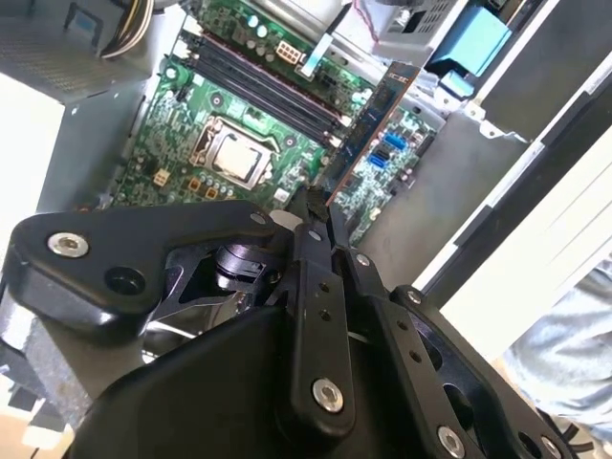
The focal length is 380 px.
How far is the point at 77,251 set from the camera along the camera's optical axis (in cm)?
6.9

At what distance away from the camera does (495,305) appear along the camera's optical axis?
19.04 inches

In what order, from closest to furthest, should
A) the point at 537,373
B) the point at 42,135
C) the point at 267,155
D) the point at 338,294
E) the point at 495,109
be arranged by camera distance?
the point at 338,294
the point at 42,135
the point at 495,109
the point at 267,155
the point at 537,373

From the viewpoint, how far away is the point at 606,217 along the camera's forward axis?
1.408 ft

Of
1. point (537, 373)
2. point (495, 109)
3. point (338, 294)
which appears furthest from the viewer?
point (537, 373)

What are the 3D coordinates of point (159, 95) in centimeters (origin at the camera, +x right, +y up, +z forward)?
(-12.9, 11.9, 33.4)

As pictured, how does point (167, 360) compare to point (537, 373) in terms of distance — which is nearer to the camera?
point (167, 360)

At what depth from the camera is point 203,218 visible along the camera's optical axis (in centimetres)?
9.9

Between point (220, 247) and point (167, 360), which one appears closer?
point (167, 360)

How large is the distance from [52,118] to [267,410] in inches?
8.28

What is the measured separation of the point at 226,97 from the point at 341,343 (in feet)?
1.003

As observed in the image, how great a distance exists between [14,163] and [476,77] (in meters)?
0.264

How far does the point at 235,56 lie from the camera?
0.304m

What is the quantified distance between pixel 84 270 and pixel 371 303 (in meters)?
0.065

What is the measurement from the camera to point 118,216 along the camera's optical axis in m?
0.082

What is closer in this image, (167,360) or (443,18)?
(167,360)

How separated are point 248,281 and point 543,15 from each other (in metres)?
0.207

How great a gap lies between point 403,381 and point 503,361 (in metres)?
0.849

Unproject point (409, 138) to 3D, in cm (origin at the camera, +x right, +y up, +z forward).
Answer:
(10.0, 8.7, 36.1)

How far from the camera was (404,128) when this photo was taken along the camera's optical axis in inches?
14.10

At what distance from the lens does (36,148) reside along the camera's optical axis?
0.209 metres

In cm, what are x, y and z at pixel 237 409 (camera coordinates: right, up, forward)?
(-1.1, -3.0, 6.2)

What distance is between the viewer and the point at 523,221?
230 millimetres
